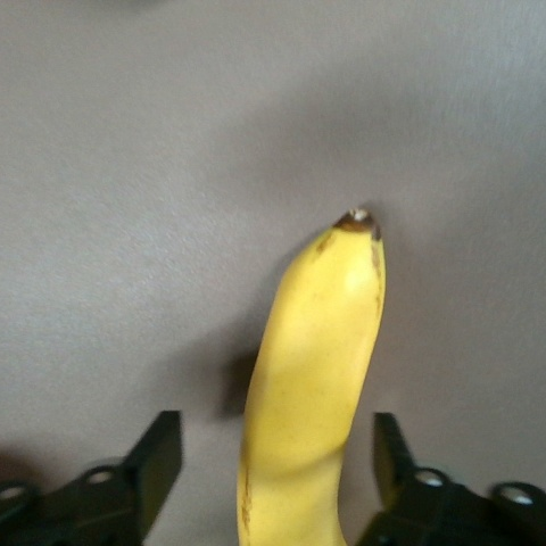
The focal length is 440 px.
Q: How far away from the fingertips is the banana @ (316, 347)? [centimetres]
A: 5.2 centimetres, roughly.
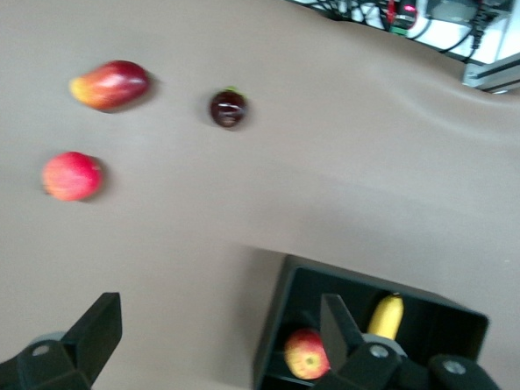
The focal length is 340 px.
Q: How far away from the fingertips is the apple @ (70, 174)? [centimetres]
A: 43.1 centimetres, roughly.
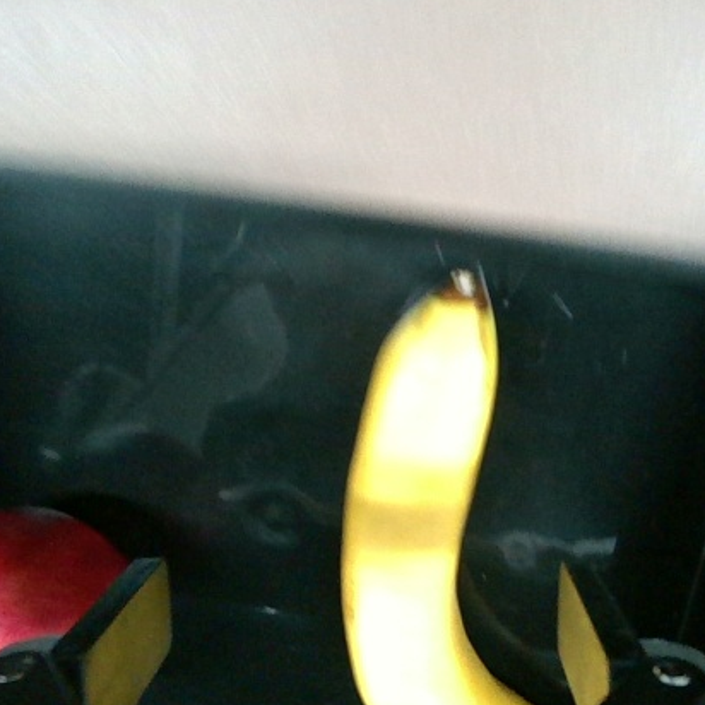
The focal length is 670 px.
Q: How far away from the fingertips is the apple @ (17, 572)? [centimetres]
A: 11.1 centimetres, roughly.
